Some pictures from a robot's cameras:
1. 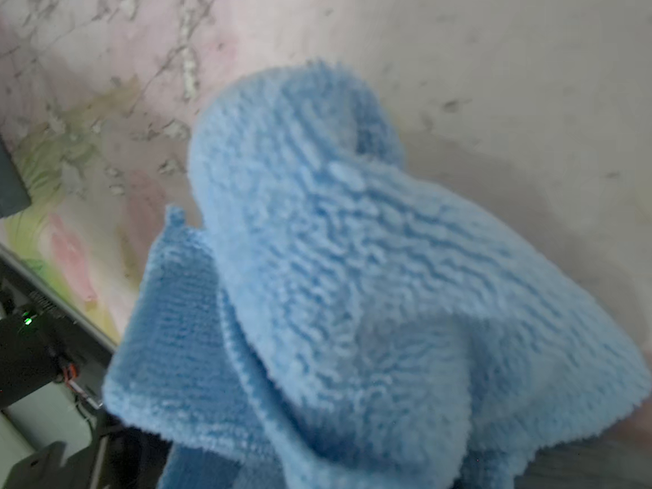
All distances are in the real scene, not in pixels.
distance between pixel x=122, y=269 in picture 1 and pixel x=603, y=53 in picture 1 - 270 mm
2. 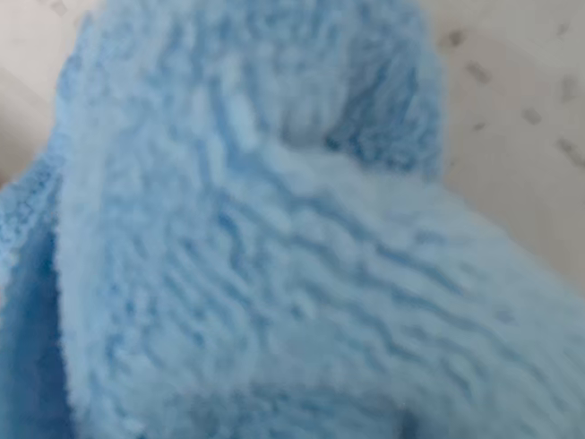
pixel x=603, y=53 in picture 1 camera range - 73 mm
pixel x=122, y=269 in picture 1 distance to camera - 264 mm
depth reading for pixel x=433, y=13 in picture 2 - 114 mm
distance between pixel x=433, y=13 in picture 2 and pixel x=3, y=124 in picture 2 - 96 mm
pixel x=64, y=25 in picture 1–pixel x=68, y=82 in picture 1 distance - 26 mm
